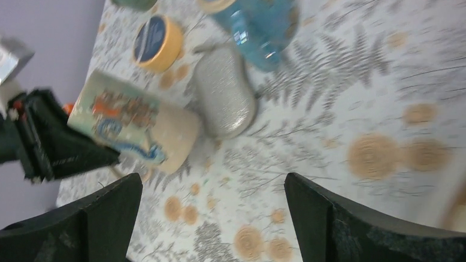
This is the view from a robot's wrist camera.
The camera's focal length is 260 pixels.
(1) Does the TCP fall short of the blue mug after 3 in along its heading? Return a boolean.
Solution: true
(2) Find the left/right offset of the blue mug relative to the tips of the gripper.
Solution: 2.1 in to the right
